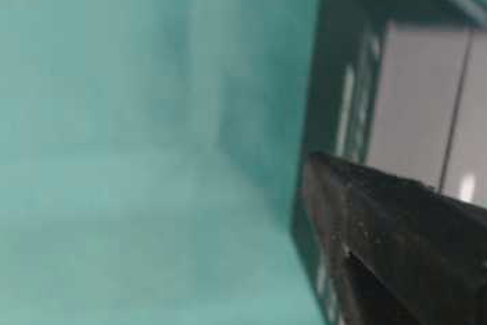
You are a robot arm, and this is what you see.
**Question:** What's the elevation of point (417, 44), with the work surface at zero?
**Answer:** around 0.086 m

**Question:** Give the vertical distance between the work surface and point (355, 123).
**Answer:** around 0.069 m

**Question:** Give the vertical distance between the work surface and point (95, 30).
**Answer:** around 0.000 m

